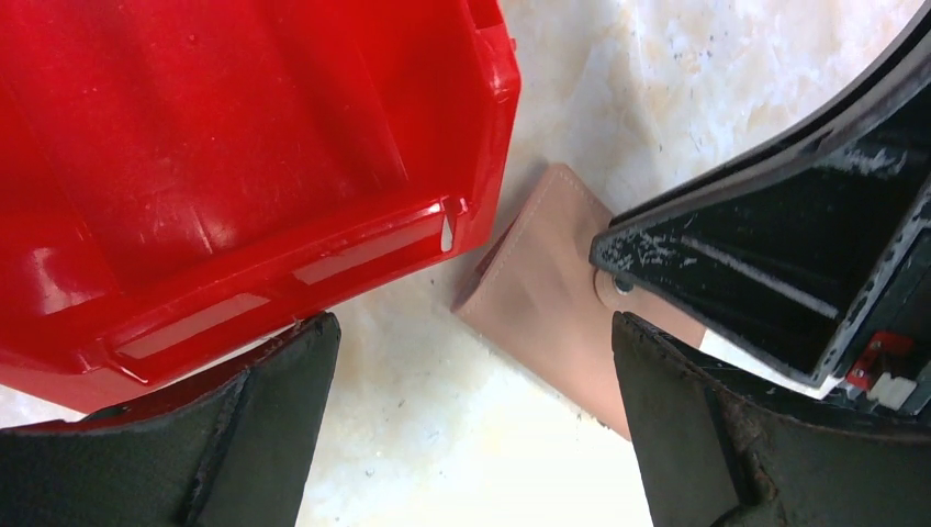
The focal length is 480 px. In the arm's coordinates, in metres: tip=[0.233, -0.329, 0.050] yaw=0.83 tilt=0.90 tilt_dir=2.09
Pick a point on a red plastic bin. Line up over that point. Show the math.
Red plastic bin: at (254, 143)
Where the gripper would land: (437, 310)
Offset right in the image ≈ -0.065 m
Offset up in the image ≈ 0.059 m
Image right, in the arm's axes = (cos(yaw), sin(yaw)) = (cos(0.83), sin(0.83)) = (0.675, 0.738)
Image up, in the arm's axes = (-sin(yaw), cos(yaw)) = (-0.738, 0.675)
Move = offset right · image right + offset up · image up = -0.065 · (0.675, 0.738) + 0.059 · (-0.738, 0.675) = (-0.087, -0.008) m
New position = tip + move = (0.233, -0.329) + (-0.087, -0.008) = (0.146, -0.337) m
Length of the move = √((-0.087)² + (-0.008)²) = 0.087 m
Lined up before the move (within 0.02 m)? 0.087 ≥ 0.02, so no
